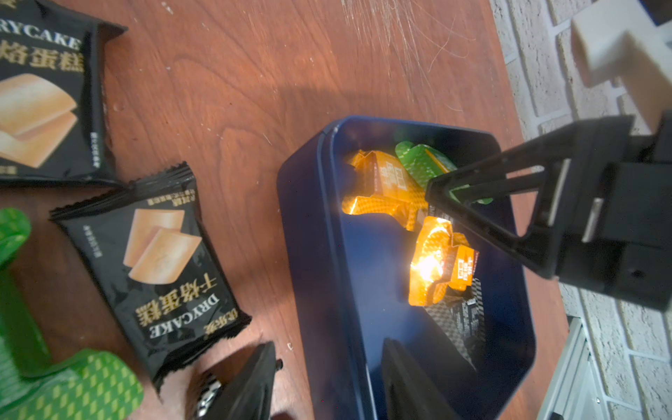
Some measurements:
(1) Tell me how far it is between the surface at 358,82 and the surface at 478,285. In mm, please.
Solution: 206mm
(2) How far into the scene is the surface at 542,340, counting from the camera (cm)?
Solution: 36.4cm
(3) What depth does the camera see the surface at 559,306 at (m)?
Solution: 0.425m
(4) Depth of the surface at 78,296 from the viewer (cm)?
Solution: 9.8cm
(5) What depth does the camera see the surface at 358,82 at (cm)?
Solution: 20.5cm
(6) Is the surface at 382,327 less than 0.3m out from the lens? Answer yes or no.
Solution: yes
